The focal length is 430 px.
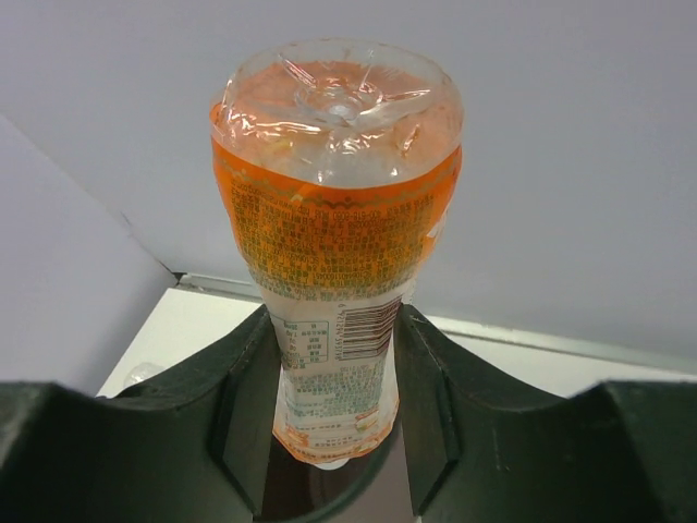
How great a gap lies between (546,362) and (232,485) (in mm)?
550

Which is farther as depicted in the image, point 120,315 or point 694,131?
point 120,315

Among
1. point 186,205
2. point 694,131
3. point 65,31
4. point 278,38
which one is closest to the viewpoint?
point 694,131

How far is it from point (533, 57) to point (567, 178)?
11.8 centimetres

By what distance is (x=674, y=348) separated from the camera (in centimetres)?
50.3

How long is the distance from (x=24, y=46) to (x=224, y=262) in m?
0.411

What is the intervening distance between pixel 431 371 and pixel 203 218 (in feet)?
2.112

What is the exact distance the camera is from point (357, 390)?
16.2 cm

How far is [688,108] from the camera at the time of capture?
0.965 feet

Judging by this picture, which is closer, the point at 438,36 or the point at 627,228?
the point at 438,36

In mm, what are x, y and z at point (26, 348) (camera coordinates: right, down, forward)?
(-520, 143, 690)

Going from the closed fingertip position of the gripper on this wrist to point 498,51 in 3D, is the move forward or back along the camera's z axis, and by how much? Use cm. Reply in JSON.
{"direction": "forward", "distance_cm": 16.1}

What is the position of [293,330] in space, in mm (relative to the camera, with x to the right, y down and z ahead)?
(-16, 22, 132)

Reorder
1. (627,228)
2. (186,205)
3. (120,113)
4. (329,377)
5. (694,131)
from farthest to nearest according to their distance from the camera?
(186,205)
(120,113)
(627,228)
(694,131)
(329,377)

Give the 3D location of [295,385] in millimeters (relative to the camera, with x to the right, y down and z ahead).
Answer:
(-18, 45, 152)

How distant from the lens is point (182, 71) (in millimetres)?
438

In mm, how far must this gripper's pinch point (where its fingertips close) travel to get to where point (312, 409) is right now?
40

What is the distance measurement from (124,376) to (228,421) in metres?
0.805

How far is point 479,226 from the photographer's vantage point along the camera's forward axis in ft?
1.524

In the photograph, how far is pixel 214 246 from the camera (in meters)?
0.746

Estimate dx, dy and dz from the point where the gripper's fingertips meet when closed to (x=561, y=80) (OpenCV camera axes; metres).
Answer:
(0.160, -0.150, 0.161)

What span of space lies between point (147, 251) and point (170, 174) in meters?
0.322

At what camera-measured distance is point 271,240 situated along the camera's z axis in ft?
0.357

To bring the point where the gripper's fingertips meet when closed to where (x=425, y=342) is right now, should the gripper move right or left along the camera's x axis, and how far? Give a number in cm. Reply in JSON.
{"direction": "right", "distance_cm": 2.2}

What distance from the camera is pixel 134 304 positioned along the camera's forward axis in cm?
85.7

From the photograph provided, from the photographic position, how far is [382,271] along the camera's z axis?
11.9 cm

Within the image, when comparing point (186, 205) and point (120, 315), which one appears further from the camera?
point (120, 315)
